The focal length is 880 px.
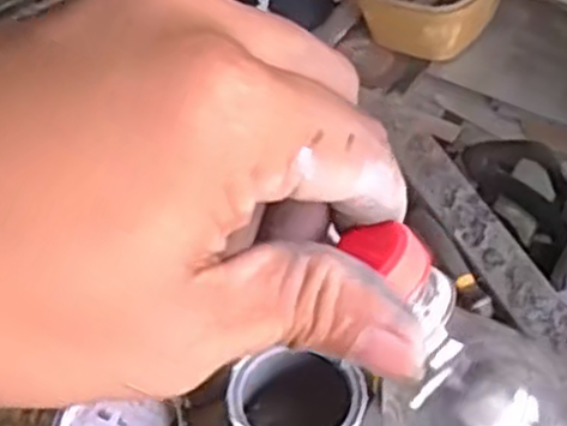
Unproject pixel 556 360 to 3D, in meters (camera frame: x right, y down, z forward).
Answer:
(0.227, 0.122, 0.722)

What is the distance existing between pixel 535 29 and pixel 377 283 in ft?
2.945

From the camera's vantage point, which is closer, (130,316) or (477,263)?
(130,316)

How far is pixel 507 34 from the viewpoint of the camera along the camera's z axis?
1038 millimetres

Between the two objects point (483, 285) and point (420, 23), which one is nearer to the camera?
point (483, 285)

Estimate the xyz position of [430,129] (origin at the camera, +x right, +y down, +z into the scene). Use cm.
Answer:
(15.5, -8.8, 93.1)

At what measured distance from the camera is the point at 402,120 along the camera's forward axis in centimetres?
89.5

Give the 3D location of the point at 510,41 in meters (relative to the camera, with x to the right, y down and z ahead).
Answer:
(0.265, -0.200, 1.034)

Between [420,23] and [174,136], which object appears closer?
[174,136]

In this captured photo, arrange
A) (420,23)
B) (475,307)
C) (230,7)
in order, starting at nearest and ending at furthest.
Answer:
(230,7)
(475,307)
(420,23)

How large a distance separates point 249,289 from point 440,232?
2.048ft

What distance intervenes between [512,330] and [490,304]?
3.0 cm

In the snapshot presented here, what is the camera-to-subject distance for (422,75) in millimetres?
989

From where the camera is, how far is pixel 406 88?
3.341 feet

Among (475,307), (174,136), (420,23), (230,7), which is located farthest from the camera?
(420,23)

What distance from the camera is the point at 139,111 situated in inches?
6.43

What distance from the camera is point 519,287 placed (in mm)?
768

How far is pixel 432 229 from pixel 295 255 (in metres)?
0.614

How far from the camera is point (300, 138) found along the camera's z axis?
0.597 feet

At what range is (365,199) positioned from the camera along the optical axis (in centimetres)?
21.3

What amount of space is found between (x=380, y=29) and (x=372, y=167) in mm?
828

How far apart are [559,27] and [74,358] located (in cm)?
95.1

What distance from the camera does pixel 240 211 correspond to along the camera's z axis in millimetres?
179
